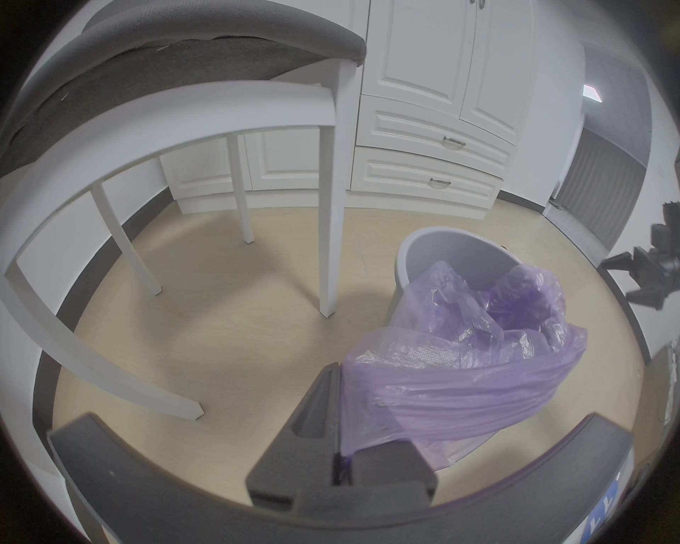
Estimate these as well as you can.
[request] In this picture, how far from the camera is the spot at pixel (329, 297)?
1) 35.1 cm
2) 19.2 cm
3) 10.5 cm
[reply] 1
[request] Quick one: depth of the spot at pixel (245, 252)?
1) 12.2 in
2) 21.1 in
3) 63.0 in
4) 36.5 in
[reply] 2
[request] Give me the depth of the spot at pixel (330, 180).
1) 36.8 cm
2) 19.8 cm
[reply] 2
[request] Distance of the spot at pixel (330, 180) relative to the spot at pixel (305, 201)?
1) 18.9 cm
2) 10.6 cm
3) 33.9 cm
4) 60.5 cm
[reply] 4
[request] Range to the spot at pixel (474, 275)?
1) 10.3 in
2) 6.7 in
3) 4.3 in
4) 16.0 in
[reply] 1
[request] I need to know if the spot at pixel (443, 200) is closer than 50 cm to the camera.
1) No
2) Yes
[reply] 1
